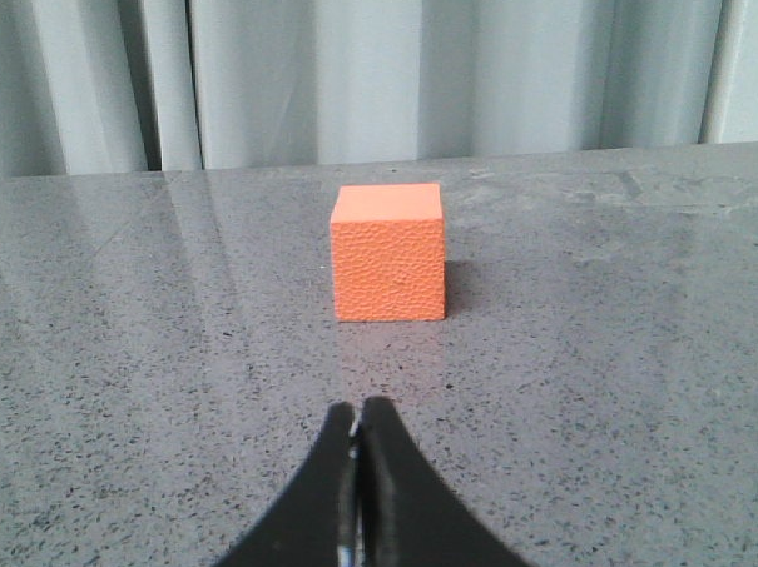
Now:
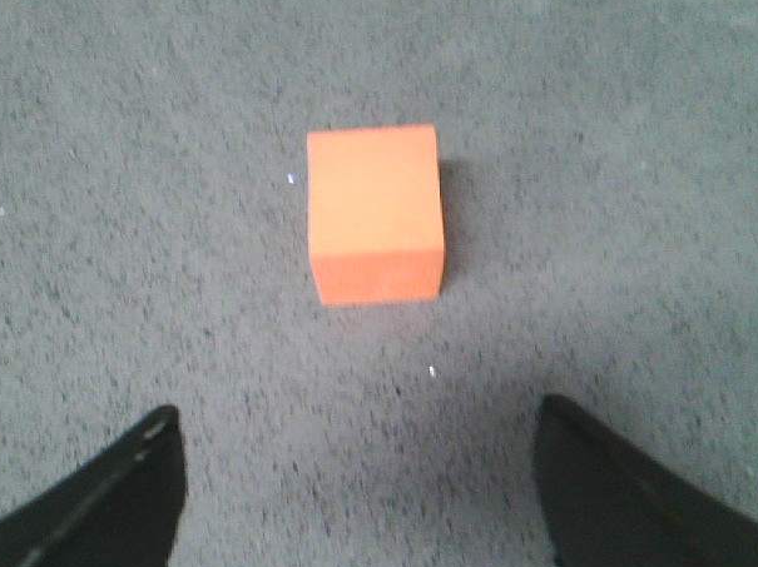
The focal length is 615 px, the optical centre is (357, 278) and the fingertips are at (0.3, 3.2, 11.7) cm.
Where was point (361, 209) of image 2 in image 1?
[377, 206]
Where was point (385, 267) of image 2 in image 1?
[394, 248]
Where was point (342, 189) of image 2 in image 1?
[363, 201]
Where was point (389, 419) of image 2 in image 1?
[389, 383]
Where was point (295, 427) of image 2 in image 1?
[293, 385]
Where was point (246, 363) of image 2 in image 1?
[256, 350]
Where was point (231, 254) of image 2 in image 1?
[261, 298]
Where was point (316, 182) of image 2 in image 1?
[343, 199]
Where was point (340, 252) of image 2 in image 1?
[356, 220]
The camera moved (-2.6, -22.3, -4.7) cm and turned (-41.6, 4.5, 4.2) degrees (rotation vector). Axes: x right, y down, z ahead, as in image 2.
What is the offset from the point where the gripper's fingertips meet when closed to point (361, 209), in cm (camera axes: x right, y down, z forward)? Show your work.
In image 1: (377, 206)
Lens distortion: small
Without the rotation = (377, 206) rotated by (41.6, -4.5, -4.2) degrees = (293, -412)
Disparity in y = -412 - 209 = -621 px
Pixels from centre = -412 - 278 = -690 px
Depth = (focal length * move down - pixels from centre * move ahead) / disparity = (615 * (-22.3) - (-690) * (-4.7)) / (-621) = (-13714.5 - 3243) / (-621) = -16957.5 / (-621) = 27.3 cm
Right of the camera = (x - centre x) * depth / focal length = (361 - 357) * 27.3 / 615 = 0.2 cm
Down from the camera = (y - centre y) * depth / focal length = (209 - 278) * 27.3 / 615 = -3.1 cm
Offset = (right, down, depth) - fingertips = (0.2, -3.1, 27.3) - (0.3, 3.2, 11.7) = (-0.1, -6.3, 15.6) cm
Between the fingers? no
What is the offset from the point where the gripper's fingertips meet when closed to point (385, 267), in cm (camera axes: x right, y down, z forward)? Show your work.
In image 1: (394, 248)
Lens distortion: small
Without the rotation = (394, 248) rotated by (41.6, -4.5, -4.2) degrees = (323, -325)
Disparity in y = -325 - 267 = -592 px
Pixels from centre = -325 - 278 = -603 px
Depth = (focal length * move down - pixels from centre * move ahead) / disparity = (615 * (-22.3) - (-603) * (-4.7)) / (-592) = (-13714.5 - 2834.1) / (-592) = -16548.6 / (-592) = 28.0 cm
Right of the camera = (x - centre x) * depth / focal length = (385 - 357) * 28.0 / 615 = 1.3 cm
Down from the camera = (y - centre y) * depth / focal length = (267 - 278) * 28.0 / 615 = -0.5 cm
Offset = (right, down, depth) - fingertips = (1.3, -0.5, 28.0) - (0.3, 3.2, 11.7) = (1.0, -3.7, 16.3) cm
Between the fingers? no
